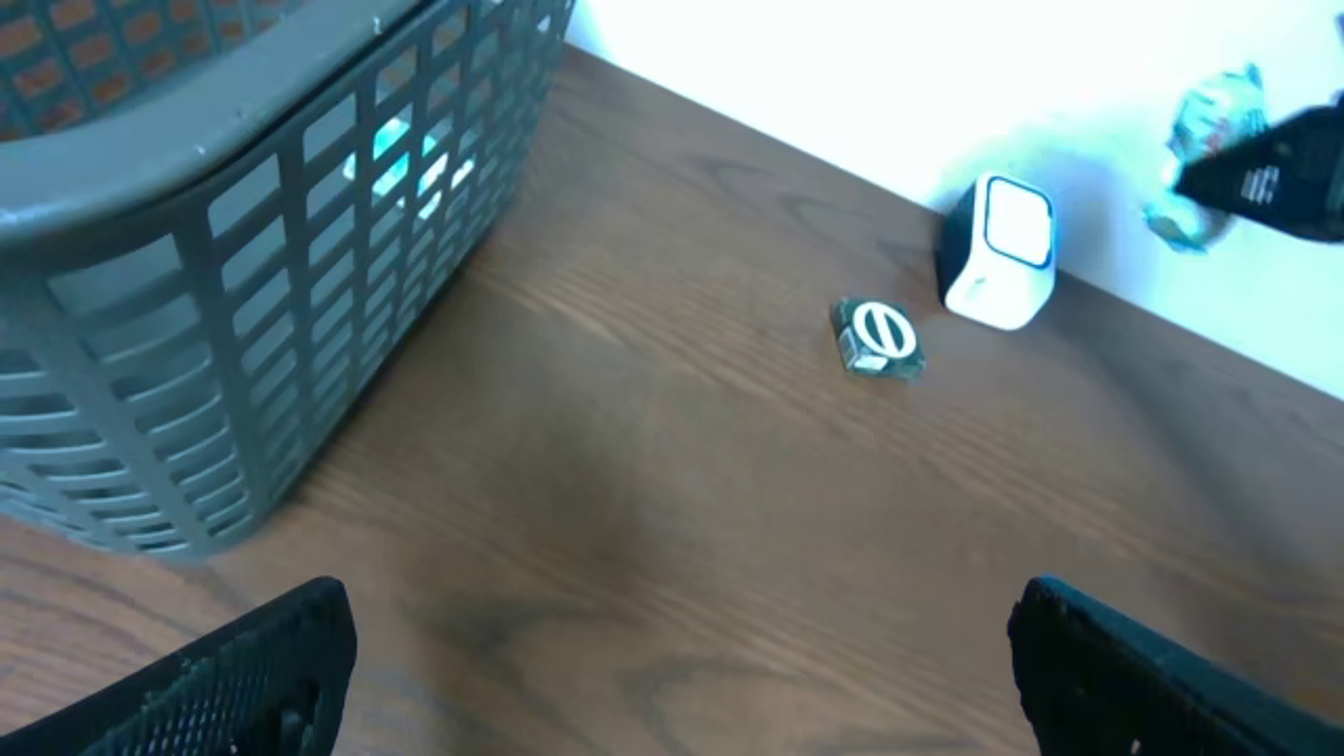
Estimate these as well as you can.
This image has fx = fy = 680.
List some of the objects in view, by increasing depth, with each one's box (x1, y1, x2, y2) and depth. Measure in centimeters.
gray plastic basket: [0, 0, 573, 559]; 19.3 cm
small dark green box: [832, 298, 926, 380]; 54.5 cm
white and black device: [937, 172, 1056, 330]; 60.1 cm

